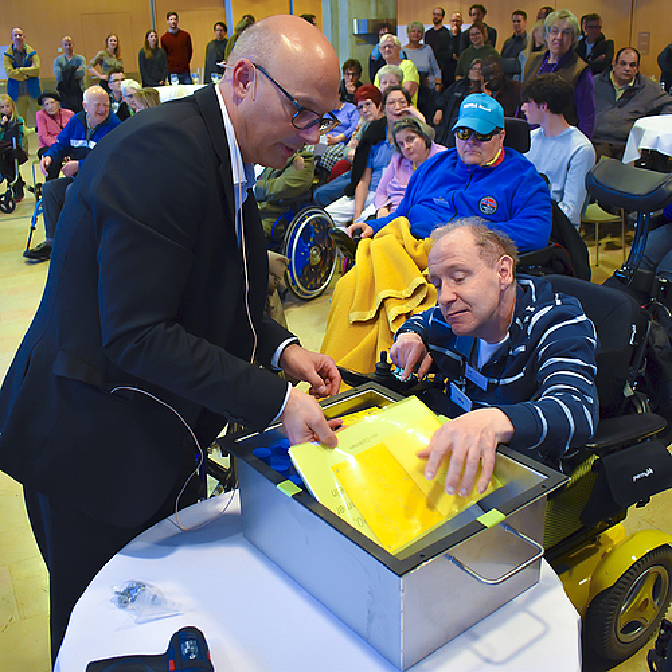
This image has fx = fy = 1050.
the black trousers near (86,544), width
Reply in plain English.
Probably around 0.34 meters.
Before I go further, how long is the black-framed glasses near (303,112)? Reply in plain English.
It measures roughly 0.17 meters.
